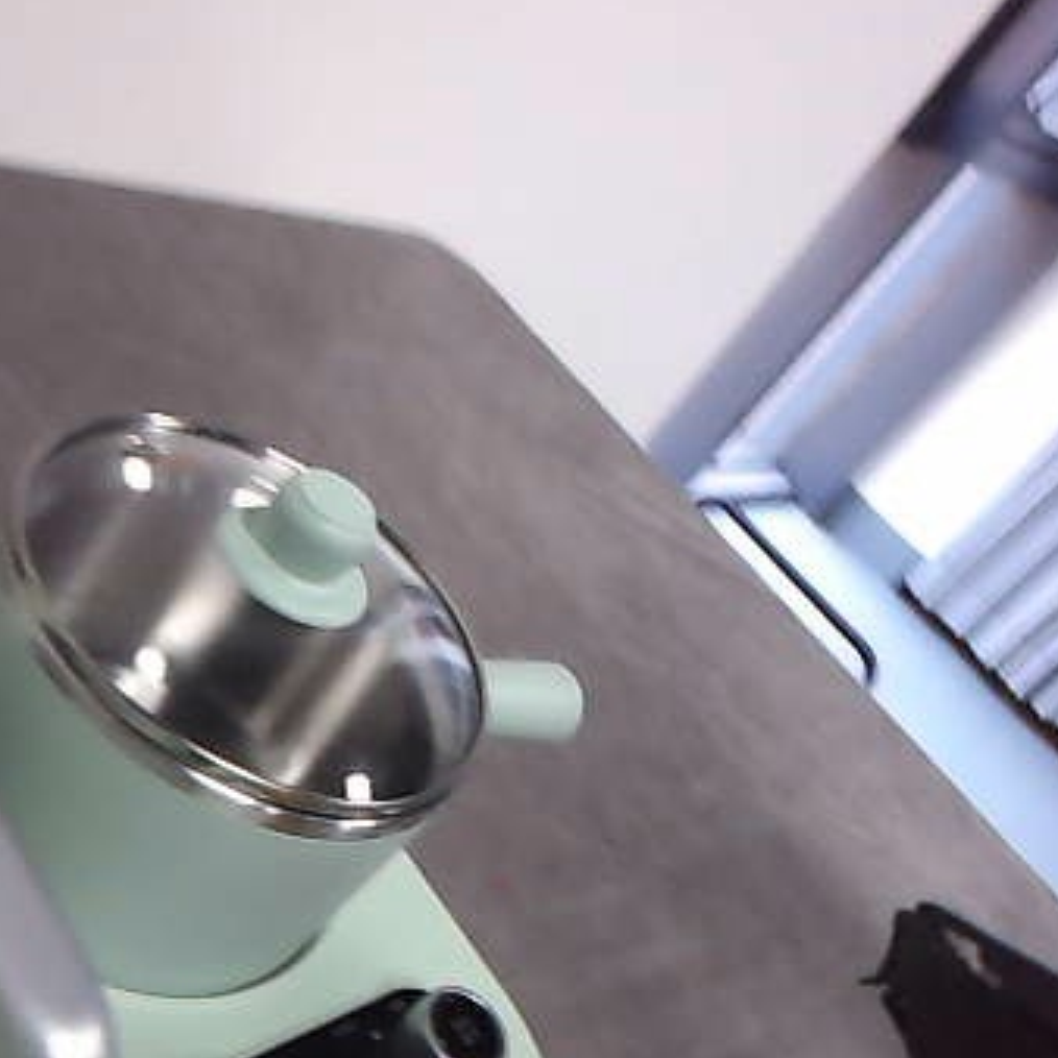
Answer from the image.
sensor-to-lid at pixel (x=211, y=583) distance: 396mm
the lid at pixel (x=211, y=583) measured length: 151mm
